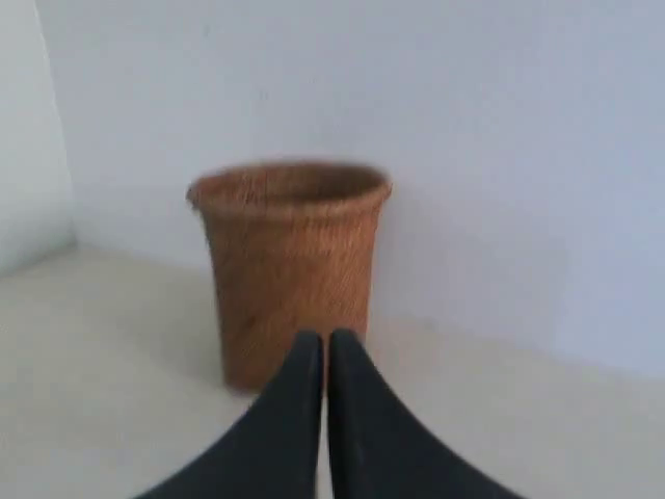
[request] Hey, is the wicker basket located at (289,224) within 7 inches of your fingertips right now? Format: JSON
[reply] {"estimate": false}
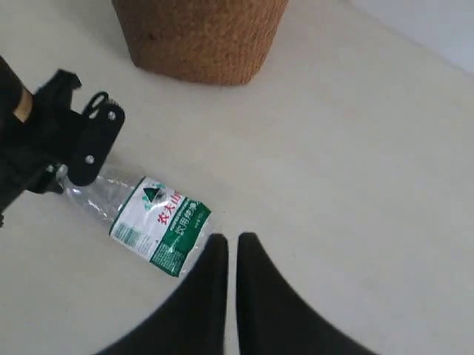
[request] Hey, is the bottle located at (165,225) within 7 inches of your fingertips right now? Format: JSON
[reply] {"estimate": false}
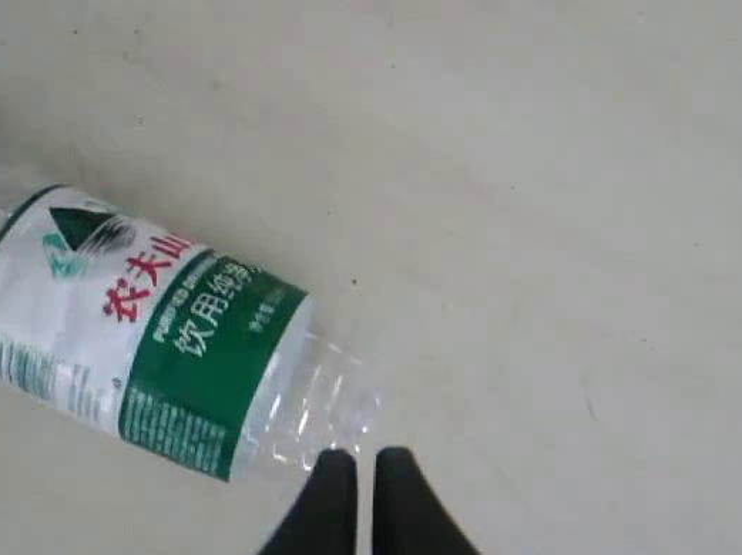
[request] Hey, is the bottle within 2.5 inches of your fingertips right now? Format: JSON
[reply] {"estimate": false}
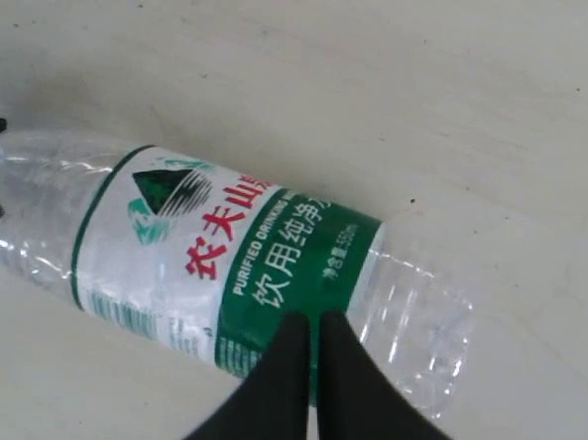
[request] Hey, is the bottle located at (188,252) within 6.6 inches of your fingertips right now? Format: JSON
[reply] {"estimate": true}
